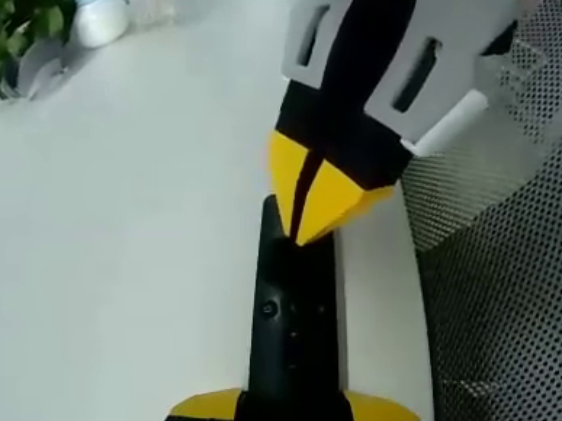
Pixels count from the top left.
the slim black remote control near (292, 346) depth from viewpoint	11.8 centimetres.
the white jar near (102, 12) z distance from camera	39.7 centimetres.
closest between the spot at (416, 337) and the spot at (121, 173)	The spot at (416, 337).
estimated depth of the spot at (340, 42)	9.4 centimetres.
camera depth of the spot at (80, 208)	19.6 centimetres.
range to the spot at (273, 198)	16.9 centimetres.
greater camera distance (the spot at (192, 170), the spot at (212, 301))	The spot at (192, 170).
